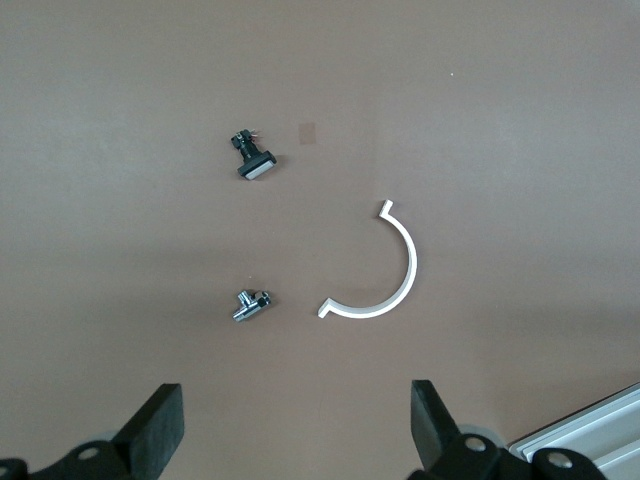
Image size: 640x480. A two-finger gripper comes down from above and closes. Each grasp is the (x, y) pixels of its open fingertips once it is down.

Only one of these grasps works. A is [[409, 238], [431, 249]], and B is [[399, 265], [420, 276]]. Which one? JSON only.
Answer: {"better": "B", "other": "finger_hits_object"}

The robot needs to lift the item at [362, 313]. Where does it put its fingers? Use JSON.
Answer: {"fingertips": [[394, 282], [412, 292]]}

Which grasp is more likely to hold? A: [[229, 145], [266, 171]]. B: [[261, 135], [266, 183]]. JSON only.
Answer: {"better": "B", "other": "slips"}

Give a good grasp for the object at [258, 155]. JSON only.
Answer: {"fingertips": [[232, 174], [263, 142]]}

